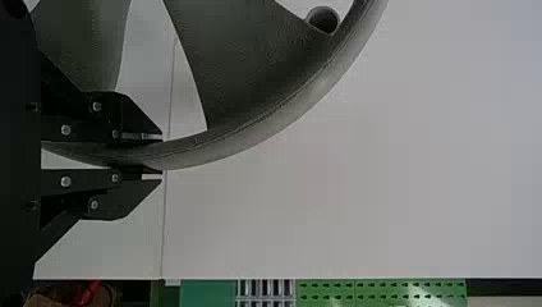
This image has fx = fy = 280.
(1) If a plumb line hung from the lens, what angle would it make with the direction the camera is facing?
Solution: approx. 8°
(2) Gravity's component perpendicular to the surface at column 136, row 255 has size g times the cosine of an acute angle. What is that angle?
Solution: approx. 0°
